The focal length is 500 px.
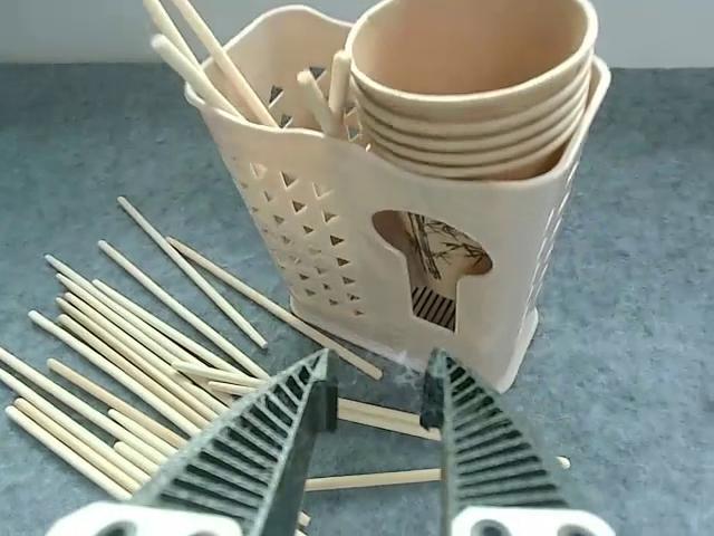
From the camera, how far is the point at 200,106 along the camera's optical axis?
0.188m

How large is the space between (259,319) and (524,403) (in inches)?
6.43

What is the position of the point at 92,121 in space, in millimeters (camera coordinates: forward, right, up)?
(472, -260, 138)

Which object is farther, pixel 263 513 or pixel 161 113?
pixel 161 113

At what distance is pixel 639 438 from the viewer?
24.7 cm

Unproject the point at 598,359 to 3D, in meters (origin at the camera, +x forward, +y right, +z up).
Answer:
(0.275, 0.124, -0.049)

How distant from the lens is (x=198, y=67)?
17.6cm

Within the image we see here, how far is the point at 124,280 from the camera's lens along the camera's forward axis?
34.5 cm

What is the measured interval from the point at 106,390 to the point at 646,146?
1.311 feet

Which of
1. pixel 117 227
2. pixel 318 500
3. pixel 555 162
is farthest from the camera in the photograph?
pixel 117 227

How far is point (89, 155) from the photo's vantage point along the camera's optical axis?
0.439m

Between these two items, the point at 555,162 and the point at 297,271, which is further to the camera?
the point at 297,271

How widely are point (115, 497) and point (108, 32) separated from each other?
1.531ft

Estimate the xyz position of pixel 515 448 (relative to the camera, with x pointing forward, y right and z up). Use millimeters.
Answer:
(96, 28, -34)

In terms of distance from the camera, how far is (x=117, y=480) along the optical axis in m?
0.260

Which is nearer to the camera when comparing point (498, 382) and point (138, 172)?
point (498, 382)

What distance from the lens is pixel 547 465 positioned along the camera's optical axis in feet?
0.291

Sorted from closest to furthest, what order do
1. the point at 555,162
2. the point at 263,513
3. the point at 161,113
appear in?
1. the point at 263,513
2. the point at 555,162
3. the point at 161,113

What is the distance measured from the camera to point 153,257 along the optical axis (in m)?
0.357

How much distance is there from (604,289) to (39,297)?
1.208 feet

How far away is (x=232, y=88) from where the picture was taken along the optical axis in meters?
0.215

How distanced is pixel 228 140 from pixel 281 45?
0.214 feet

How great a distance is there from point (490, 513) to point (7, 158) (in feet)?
1.734
